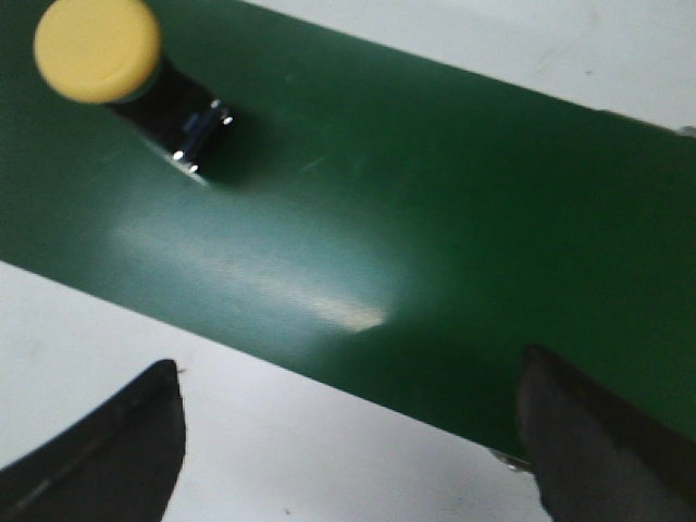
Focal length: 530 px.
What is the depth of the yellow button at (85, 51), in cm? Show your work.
Actual size ≈ 3.5 cm
Endpoints: (34, 51), (160, 51)
Size in pixels = 160 − 34 = 126 px
Depth = focal length × actual size / size in pixels = 530 × 3.5 / 126 = 14.7 cm
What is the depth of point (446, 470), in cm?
26.8
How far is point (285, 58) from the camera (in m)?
0.24
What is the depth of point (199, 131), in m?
0.21
